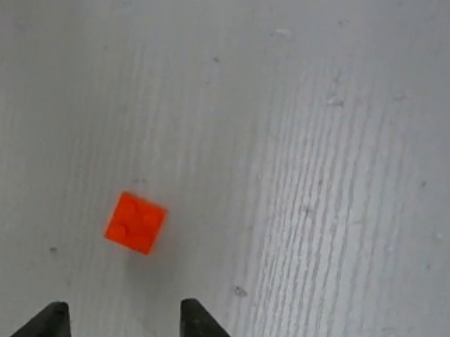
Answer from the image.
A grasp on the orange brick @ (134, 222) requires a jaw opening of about 1.7 cm.
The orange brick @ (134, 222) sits 18.1 cm from the camera.
